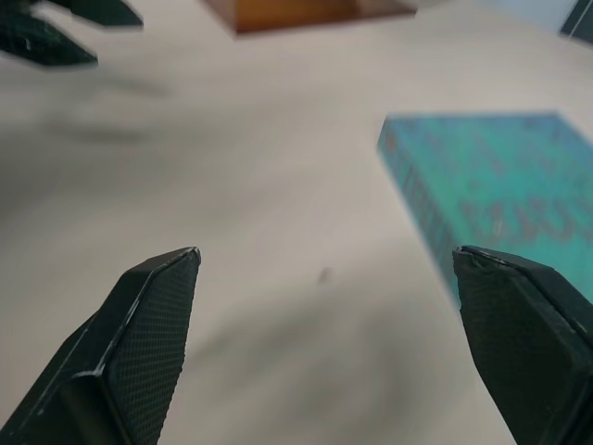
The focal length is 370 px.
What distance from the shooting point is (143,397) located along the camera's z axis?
6.5 cm

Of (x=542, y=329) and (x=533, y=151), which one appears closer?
(x=542, y=329)

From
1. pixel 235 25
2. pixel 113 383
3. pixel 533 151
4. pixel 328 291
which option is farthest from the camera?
pixel 235 25

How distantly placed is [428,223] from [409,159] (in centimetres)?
5.1

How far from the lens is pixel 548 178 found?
0.257 meters

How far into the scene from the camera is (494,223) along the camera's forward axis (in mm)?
218

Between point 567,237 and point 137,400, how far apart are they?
9.70 inches

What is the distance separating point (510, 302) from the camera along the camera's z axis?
7.2cm

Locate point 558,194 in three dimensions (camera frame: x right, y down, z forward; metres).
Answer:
(0.180, -0.019, 0.245)

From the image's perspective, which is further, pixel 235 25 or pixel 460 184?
pixel 235 25

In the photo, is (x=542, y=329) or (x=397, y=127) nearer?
(x=542, y=329)

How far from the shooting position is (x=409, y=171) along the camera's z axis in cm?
25.8

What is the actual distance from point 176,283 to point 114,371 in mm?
28

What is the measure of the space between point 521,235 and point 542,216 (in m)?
0.029

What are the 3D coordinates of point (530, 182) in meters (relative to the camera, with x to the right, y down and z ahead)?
(0.165, -0.028, 0.251)

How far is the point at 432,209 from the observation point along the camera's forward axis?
23.2 cm

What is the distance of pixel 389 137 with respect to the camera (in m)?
0.283

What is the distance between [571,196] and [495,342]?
22.7 centimetres

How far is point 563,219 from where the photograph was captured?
22.8 centimetres

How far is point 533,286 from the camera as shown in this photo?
6.9 cm

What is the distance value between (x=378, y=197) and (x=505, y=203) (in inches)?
3.17

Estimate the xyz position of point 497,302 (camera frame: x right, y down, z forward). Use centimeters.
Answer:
(4.4, 1.7, 7.8)

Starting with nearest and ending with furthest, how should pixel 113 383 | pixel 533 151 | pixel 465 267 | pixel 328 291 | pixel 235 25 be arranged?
pixel 113 383 < pixel 465 267 < pixel 328 291 < pixel 533 151 < pixel 235 25
